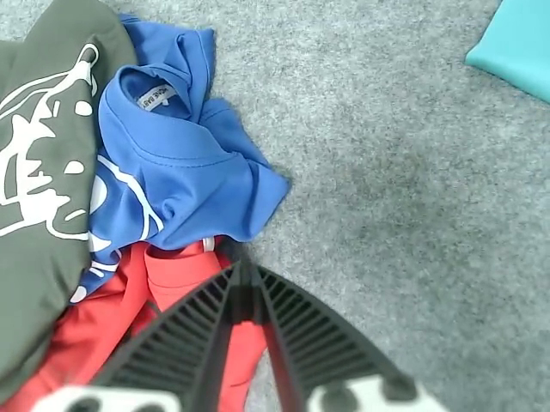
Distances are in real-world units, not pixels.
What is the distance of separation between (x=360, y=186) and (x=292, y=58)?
10.2 centimetres

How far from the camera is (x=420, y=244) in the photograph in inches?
9.01

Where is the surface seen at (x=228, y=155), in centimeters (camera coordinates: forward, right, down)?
(22.6, -2.7, -3.0)

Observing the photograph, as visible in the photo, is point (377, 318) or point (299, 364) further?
point (377, 318)

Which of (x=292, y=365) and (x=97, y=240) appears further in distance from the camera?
(x=97, y=240)

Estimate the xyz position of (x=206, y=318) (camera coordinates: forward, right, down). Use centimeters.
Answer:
(10.2, -1.8, 2.9)

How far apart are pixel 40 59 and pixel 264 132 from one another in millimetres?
157

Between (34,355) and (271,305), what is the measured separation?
0.156 metres

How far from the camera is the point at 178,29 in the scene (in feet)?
0.911

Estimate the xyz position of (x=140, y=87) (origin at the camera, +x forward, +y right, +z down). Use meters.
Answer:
(0.239, -0.082, -0.074)

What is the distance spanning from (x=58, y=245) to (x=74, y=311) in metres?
0.042

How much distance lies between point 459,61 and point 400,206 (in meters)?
0.101

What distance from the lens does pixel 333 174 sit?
24.6 centimetres

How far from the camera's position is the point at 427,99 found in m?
0.245

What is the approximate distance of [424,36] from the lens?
0.833ft

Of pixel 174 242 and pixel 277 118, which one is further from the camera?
pixel 277 118

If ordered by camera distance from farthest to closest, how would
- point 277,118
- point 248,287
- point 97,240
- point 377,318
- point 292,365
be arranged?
1. point 277,118
2. point 377,318
3. point 97,240
4. point 248,287
5. point 292,365

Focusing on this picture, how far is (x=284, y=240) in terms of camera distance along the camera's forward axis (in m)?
0.244

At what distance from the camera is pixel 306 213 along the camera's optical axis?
0.244m

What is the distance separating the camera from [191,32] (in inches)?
10.77

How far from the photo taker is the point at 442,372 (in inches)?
8.38

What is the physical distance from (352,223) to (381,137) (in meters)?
0.058

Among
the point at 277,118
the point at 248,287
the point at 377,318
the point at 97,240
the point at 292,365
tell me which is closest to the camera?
the point at 292,365
